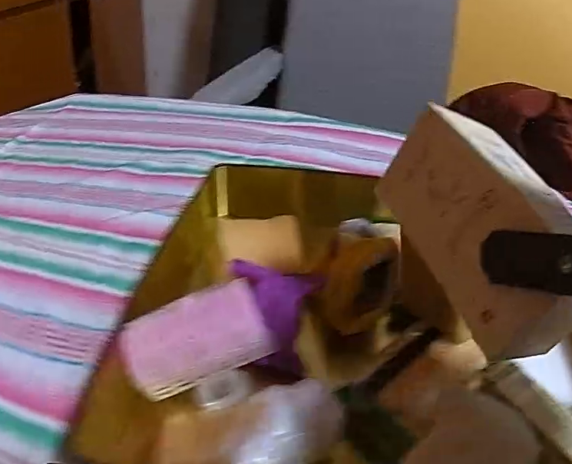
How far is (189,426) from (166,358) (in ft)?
0.160

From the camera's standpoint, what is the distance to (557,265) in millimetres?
127

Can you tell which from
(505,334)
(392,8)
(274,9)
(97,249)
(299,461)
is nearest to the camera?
(505,334)

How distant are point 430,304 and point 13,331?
268 millimetres

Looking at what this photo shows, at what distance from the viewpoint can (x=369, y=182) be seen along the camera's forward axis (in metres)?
0.380

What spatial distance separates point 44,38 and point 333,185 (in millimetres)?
902

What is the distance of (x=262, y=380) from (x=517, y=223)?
0.535 feet

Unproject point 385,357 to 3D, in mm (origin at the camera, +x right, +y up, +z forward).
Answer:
(55, -65, 244)

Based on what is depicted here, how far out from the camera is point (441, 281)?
6.95 inches

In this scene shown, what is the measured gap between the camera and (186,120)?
0.602 metres

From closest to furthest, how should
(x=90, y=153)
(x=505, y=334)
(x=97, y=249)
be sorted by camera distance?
1. (x=505, y=334)
2. (x=97, y=249)
3. (x=90, y=153)

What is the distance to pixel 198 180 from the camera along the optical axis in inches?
18.08

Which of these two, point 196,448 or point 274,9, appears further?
point 274,9

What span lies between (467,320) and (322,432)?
80mm

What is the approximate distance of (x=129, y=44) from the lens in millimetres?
1306

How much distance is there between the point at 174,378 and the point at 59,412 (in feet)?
0.260

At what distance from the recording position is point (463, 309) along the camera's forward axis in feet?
0.553

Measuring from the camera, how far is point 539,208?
6.01 inches

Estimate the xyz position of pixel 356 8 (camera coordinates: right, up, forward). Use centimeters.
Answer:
(17.3, 52.1, 99.7)

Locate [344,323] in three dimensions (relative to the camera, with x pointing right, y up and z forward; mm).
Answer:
(35, -53, 274)

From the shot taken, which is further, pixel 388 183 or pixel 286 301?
pixel 286 301

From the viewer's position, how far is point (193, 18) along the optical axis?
135.2 centimetres
